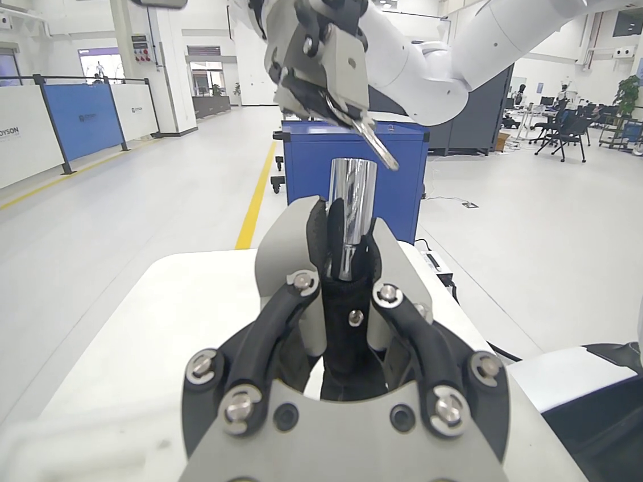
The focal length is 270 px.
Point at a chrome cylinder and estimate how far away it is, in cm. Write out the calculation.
Location: (352, 194)
Edges: (349, 274), (354, 158)
Size in the image = √((354 − 349)² + (274 − 158)²) = 116 px
Real size ≈ 4.8 cm
Depth = focal length × real size / size in the image = 270 × 4.8 / 116 = 11.2 cm
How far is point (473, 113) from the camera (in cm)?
424.9
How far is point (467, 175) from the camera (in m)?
3.49
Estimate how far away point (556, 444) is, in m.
0.28
